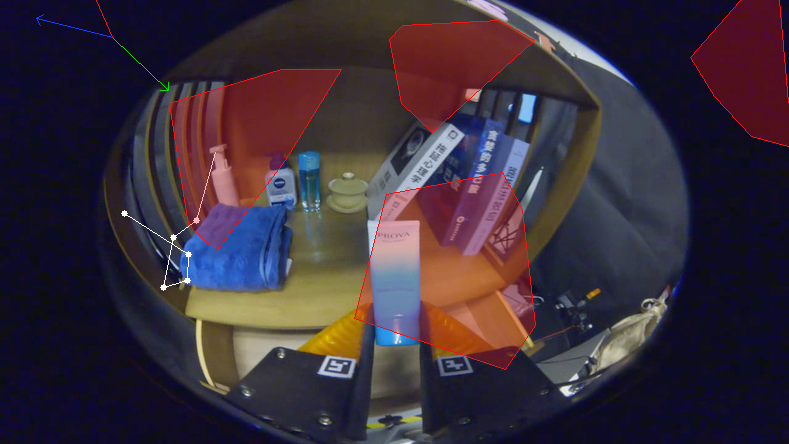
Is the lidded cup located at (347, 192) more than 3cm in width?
yes
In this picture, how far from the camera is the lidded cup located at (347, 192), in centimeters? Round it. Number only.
36
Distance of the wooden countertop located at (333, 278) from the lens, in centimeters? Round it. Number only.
27
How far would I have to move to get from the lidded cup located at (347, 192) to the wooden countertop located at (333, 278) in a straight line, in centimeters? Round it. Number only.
18
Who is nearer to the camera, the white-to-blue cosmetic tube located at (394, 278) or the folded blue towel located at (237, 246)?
white-to-blue cosmetic tube
